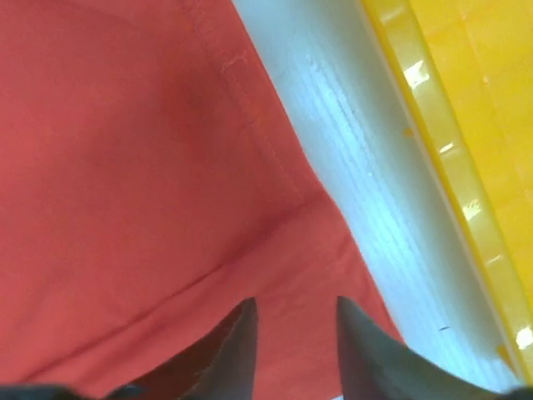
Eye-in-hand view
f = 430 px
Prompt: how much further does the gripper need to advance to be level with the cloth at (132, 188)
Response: 7 cm

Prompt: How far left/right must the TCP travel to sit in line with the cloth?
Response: 7 cm to the left

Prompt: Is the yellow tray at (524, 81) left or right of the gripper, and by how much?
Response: 10 cm to the right

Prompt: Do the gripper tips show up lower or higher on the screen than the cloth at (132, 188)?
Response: lower

